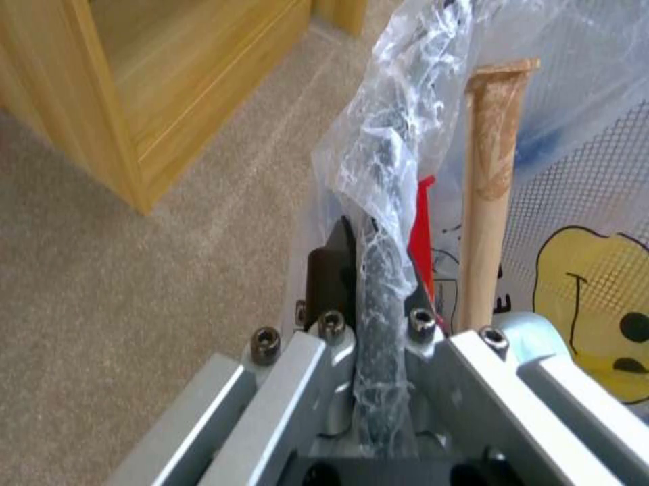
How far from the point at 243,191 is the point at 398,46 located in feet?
1.72

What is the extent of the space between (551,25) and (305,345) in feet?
0.48

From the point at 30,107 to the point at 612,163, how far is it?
738 mm

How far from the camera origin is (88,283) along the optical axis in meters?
0.49

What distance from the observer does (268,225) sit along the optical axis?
594mm

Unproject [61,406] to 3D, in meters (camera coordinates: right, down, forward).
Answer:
(-0.336, 0.156, 0.418)

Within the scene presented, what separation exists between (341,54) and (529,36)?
0.79 metres

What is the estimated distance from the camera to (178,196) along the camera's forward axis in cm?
58.5

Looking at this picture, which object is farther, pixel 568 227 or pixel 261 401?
pixel 568 227

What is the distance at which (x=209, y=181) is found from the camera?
61.1 cm

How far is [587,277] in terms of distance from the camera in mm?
216

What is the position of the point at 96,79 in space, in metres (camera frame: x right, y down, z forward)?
(-0.267, -0.148, 0.383)

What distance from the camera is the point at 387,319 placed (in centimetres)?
9.7

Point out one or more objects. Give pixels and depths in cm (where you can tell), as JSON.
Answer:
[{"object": "stick", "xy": [490, 189], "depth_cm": 14.5}, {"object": "red wrapper", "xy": [422, 229]}]

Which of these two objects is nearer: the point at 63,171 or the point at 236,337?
the point at 236,337

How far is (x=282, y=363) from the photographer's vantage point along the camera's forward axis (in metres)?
0.08

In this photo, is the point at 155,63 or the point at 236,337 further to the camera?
the point at 155,63

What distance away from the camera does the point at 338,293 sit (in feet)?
0.37
